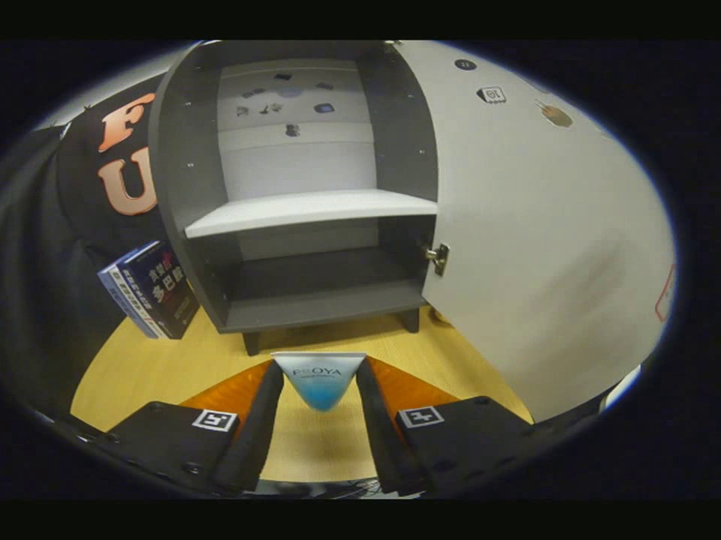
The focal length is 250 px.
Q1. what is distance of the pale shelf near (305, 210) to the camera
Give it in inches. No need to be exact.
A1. 14

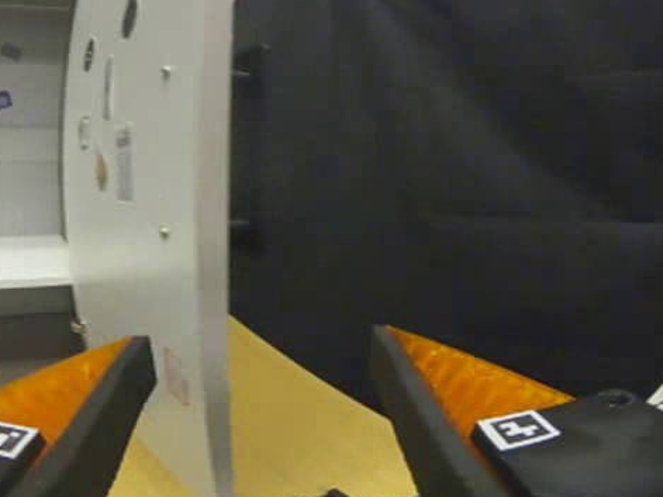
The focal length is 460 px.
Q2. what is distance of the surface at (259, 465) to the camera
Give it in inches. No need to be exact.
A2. 23

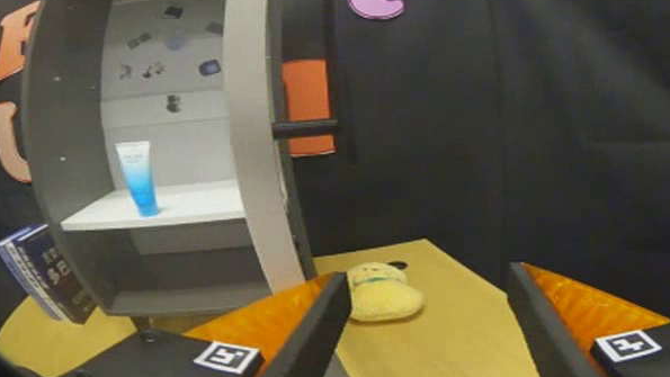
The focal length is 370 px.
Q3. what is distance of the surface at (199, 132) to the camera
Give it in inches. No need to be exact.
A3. 32

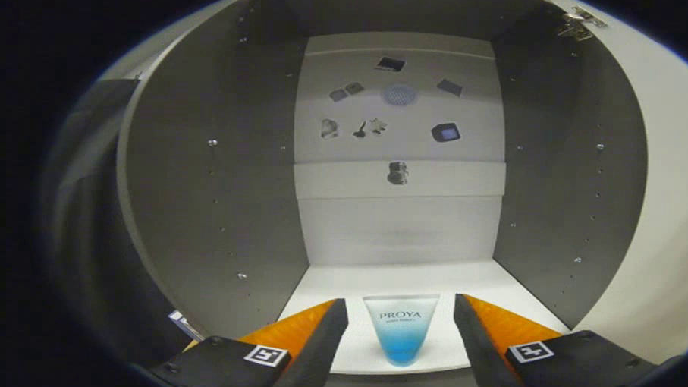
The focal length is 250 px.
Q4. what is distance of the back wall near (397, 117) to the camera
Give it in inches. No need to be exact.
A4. 16

